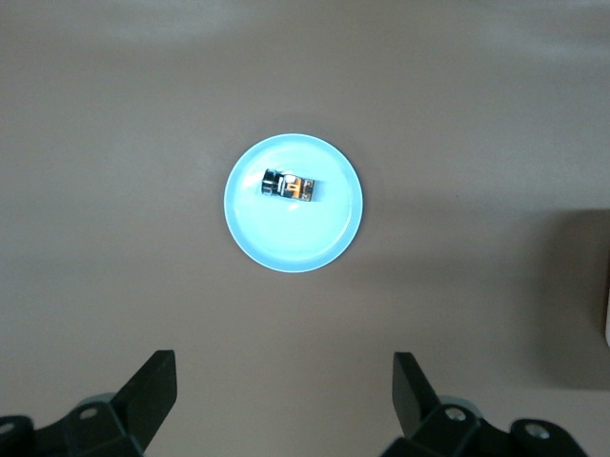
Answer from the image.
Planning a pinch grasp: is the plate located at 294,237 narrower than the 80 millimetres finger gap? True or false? False.
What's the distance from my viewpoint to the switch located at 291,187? I'd estimate 477 millimetres.
